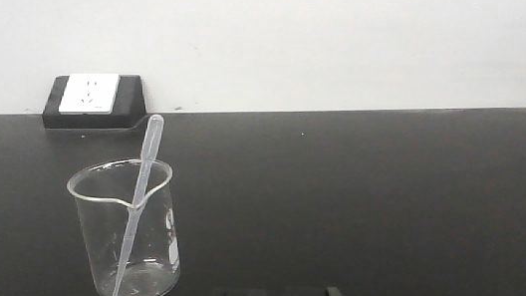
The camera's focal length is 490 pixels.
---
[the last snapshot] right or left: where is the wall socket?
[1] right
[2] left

[2] left

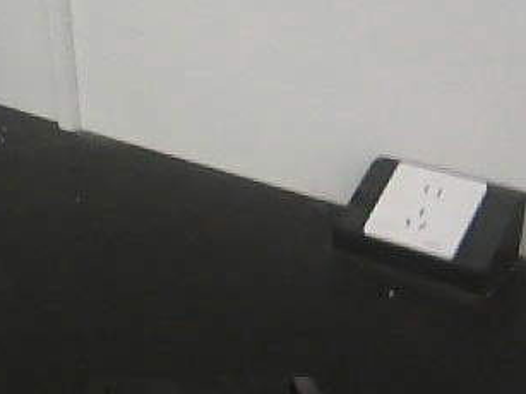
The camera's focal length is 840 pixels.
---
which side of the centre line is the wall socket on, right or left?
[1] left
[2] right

[2] right

